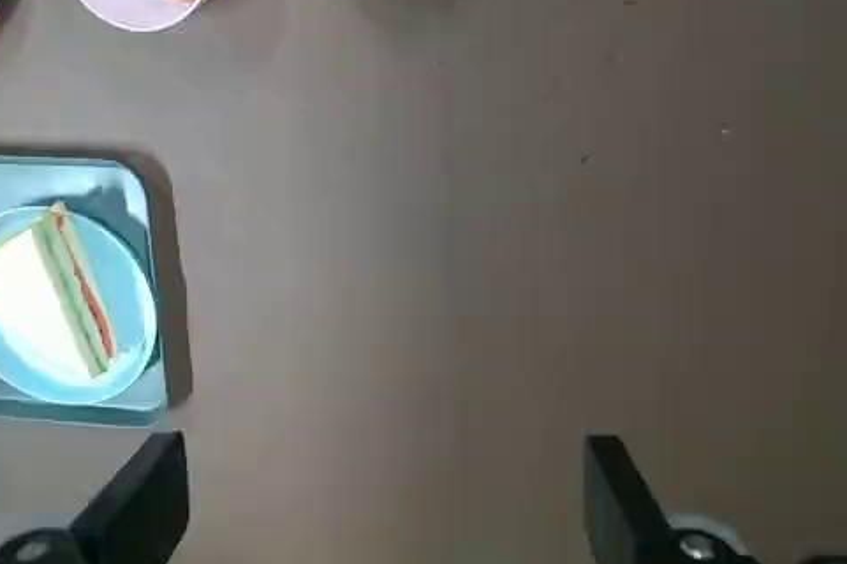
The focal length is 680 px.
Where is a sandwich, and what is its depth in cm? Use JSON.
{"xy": [48, 289], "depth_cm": 53.6}
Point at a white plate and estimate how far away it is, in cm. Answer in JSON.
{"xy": [2, 355], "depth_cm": 60.8}
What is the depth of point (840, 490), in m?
0.570
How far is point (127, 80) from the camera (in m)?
0.547
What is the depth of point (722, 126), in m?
0.502
